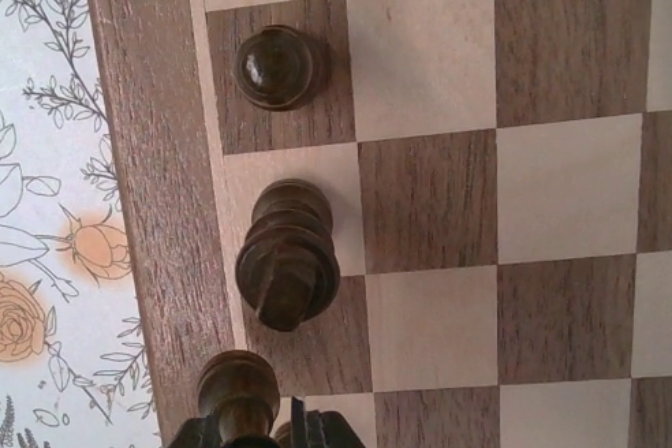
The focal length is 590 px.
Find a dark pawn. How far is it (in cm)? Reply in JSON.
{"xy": [282, 64], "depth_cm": 8.8}
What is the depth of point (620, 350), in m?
0.14
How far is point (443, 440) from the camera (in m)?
0.15
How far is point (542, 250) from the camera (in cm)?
13.1
